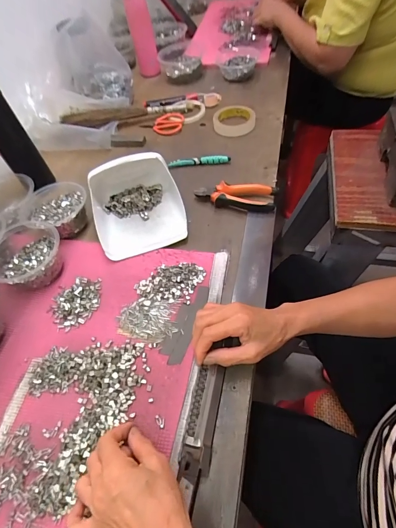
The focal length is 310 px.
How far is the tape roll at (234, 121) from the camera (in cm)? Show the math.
Edge pixels: (212, 121), (255, 121)
True size across the view ≈ 10.2 cm
Size in the image = 255 - 212 = 43 px
Depth = focal length × true size / size in the image = 310 × 10.2 / 43 = 73.5 cm
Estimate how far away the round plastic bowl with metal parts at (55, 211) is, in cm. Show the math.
Edge pixels: (28, 211), (86, 211)
True size across the view ≈ 10.7 cm
Size in the image = 86 - 28 = 58 px
Depth = focal length × true size / size in the image = 310 × 10.7 / 58 = 57.2 cm
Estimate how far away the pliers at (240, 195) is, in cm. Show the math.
Edge pixels: (194, 192), (274, 199)
True size across the view ≈ 14.9 cm
Size in the image = √((274 - 194)² + (199 - 192)²) = 80 px
Depth = focal length × true size / size in the image = 310 × 14.9 / 80 = 57.7 cm
